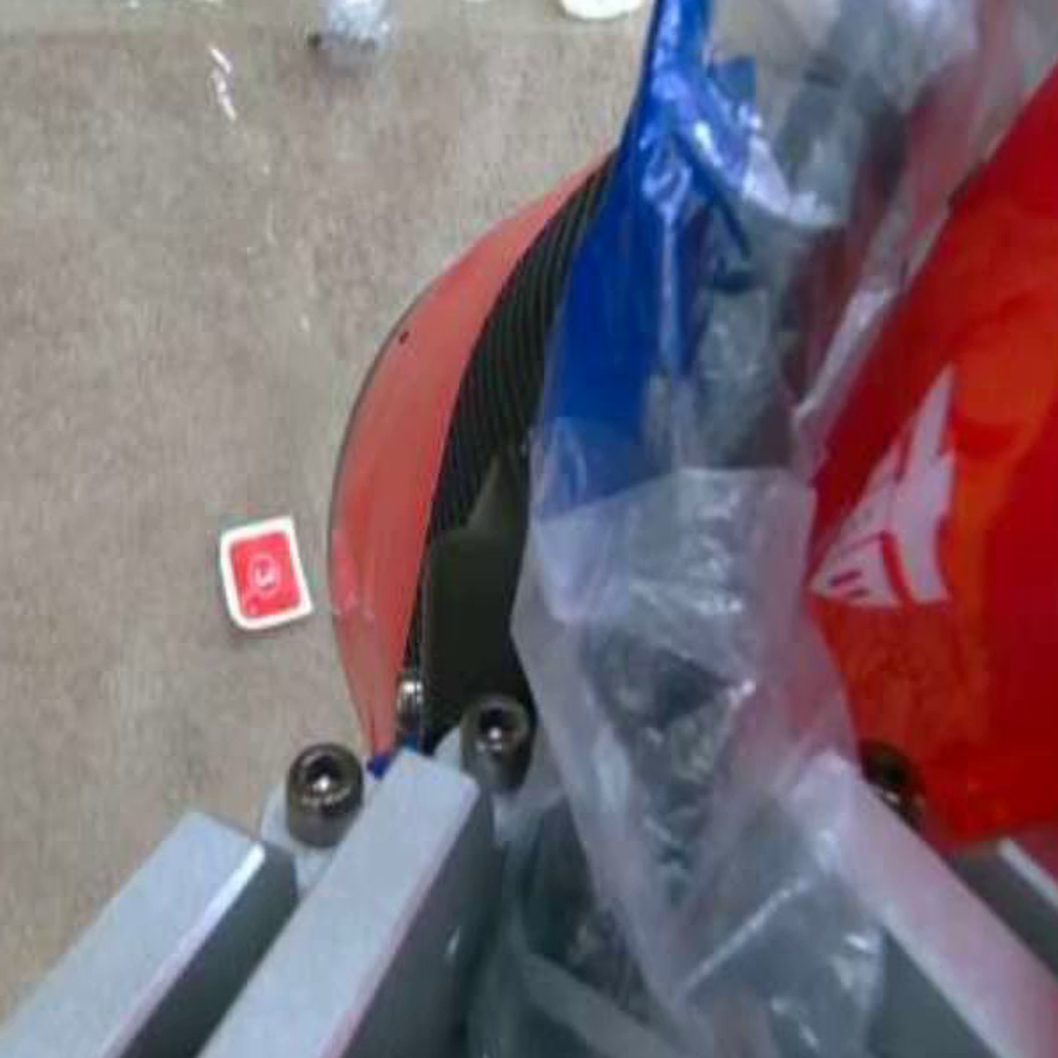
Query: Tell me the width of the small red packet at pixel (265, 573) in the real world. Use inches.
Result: 1.9
